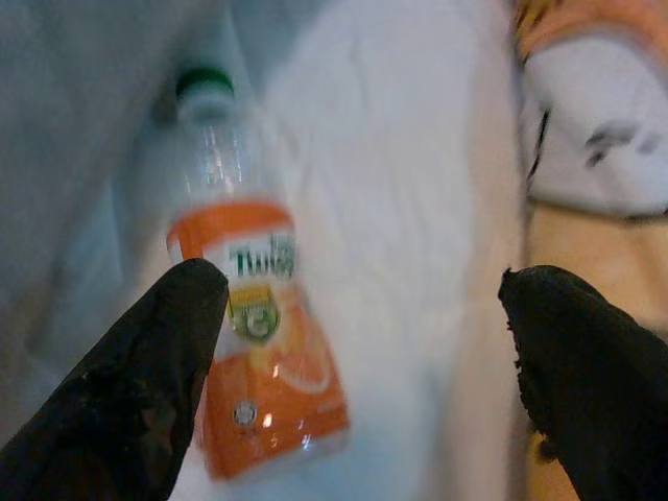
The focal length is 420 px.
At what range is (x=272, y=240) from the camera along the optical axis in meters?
0.179

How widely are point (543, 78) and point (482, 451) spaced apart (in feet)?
0.709

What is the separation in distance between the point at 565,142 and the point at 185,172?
0.202 meters

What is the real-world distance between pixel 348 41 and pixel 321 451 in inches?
9.89

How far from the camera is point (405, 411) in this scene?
0.205 m

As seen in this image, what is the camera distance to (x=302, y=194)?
0.749 feet

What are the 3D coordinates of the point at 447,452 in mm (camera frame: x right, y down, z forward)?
(55, 101, 206)

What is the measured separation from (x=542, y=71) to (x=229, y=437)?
0.871 ft

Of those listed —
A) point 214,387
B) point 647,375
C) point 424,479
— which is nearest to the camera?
point 647,375

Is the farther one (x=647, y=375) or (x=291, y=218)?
(x=291, y=218)

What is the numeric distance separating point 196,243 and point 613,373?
0.480 feet

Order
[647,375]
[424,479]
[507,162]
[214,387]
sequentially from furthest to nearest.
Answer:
[507,162], [424,479], [214,387], [647,375]

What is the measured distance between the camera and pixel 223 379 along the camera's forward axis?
0.513ft

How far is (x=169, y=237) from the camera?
0.179 m

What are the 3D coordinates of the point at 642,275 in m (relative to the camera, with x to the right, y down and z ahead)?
(0.141, 0.013, 0.193)

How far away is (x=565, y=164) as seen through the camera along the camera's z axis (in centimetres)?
22.5

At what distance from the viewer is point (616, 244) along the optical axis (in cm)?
20.0

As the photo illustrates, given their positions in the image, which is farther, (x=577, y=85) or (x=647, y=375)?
(x=577, y=85)

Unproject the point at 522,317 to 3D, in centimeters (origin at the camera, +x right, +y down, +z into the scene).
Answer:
(4.1, 1.6, 9.2)

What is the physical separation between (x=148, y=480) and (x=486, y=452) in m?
0.196

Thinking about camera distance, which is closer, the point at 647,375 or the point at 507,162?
the point at 647,375

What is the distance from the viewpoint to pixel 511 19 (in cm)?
31.6

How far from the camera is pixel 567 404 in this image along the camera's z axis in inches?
2.95
